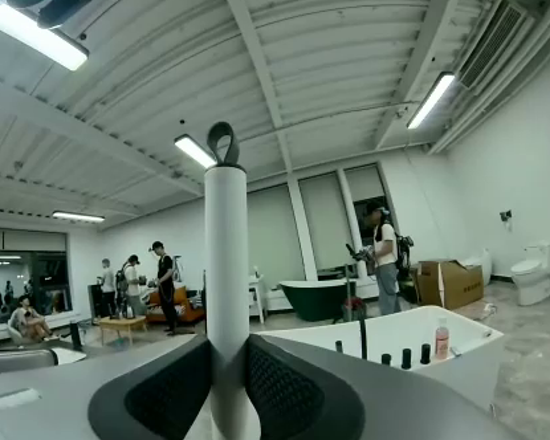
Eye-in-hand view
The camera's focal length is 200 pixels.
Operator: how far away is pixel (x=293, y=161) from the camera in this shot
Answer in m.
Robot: 3.737
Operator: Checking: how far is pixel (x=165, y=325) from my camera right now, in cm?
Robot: 310.8
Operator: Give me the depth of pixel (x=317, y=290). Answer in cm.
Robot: 289.2
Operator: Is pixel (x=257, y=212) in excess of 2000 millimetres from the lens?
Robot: yes
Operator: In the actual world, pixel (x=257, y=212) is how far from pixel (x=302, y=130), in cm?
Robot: 178.7
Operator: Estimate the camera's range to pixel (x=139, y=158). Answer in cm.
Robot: 220.7
